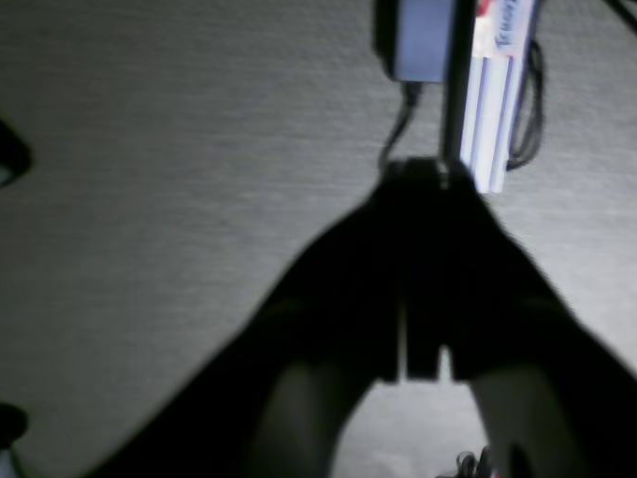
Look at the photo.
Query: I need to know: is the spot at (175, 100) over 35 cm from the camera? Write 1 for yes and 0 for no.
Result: 1
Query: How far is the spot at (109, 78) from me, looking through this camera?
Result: Approximately 66.8 cm.
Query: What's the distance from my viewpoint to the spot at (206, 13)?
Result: Approximately 60.9 cm.
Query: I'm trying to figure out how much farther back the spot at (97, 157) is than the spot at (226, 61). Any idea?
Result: Approximately 9.7 cm.
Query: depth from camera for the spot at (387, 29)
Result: Approximately 58.2 cm.
